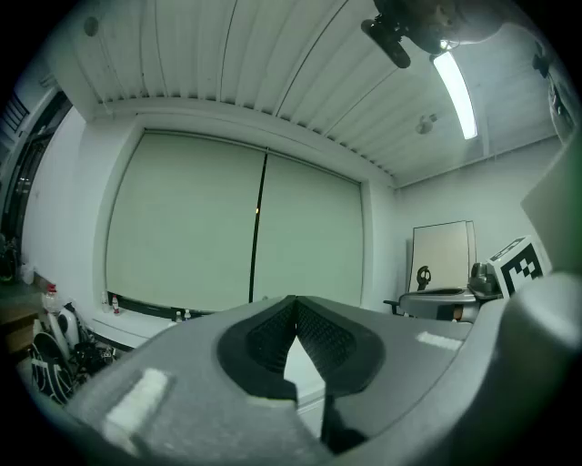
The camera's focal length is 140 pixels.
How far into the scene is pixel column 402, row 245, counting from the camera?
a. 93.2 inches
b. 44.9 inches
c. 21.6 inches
a.
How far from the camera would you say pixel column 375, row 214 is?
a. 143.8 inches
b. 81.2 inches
b.
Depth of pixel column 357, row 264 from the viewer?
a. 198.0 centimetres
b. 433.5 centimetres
a.
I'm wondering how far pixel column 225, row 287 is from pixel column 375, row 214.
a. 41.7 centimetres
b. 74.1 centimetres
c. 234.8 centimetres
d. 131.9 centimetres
c.
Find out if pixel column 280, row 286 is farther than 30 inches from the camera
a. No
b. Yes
b.
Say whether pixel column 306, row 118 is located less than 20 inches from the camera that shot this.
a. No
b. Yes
a.
